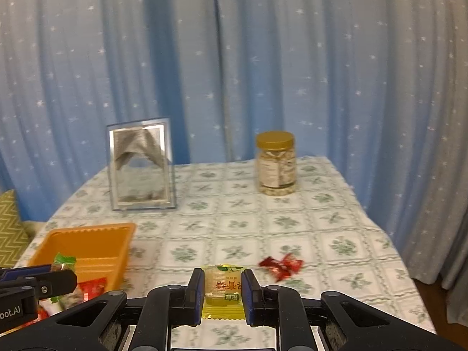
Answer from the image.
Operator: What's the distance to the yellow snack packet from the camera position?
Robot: 4.8 in
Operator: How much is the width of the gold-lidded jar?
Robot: 3.7 in
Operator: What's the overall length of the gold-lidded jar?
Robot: 6.3 in
